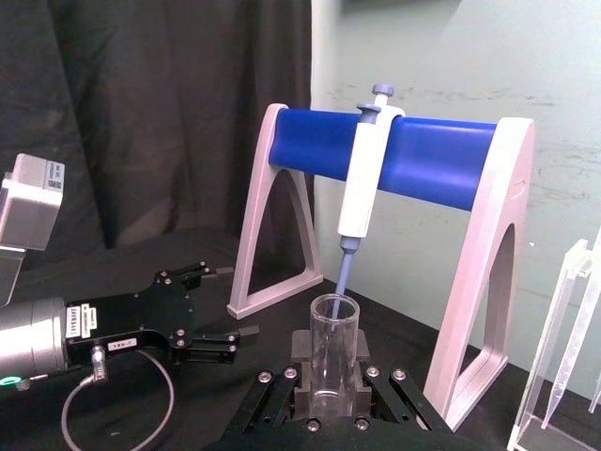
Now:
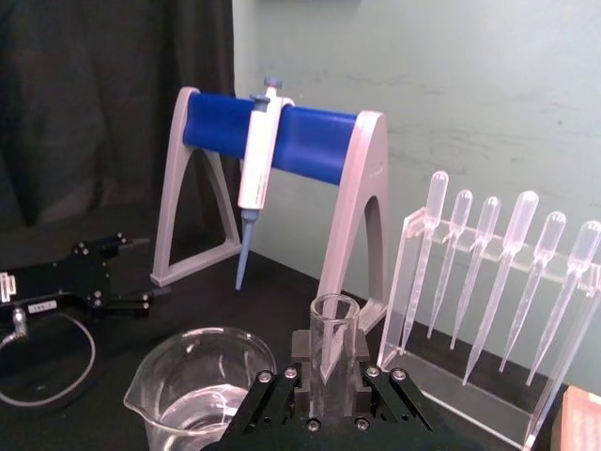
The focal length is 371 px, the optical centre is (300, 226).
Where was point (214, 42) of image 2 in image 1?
[292, 64]
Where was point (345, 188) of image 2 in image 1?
[480, 212]
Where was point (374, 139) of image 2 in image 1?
[521, 152]
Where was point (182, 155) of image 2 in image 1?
[267, 175]
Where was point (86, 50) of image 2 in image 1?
[171, 75]
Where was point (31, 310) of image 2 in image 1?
[110, 348]
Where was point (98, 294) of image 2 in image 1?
[181, 333]
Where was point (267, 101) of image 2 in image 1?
[377, 110]
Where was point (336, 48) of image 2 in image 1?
[425, 62]
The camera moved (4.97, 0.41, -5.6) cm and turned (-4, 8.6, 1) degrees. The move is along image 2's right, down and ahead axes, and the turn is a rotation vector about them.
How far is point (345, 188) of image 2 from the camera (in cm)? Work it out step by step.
Match in image 1: (480, 212)
Lens distortion: small
With the camera's turn undone = (480, 212) rotated by (4, -8.6, -1) degrees = (416, 185)
Shift in x = 416 - 345 = 71 px
Pixels from centre = 416 - 300 = 116 px
Depth = (focal length × move right - pixels from centre × move ahead) / shift = (371 × 4.97 - 116 × (-5.6)) / 71 = (1843.87 - (-649.6)) / 71 = 2493.47 / 71 = 35.1 cm
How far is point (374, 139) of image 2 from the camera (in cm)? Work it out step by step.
Match in image 1: (521, 152)
Lens distortion: small
With the camera's turn undone = (521, 152) rotated by (4, -8.6, -1) degrees = (453, 128)
Shift in x = 453 - 374 = 79 px
Pixels from centre = 453 - 300 = 153 px
Depth = (focal length × move right - pixels from centre × move ahead) / shift = (371 × 4.97 - 153 × (-5.6)) / 79 = (1843.87 - (-856.8)) / 79 = 2700.67 / 79 = 34.2 cm
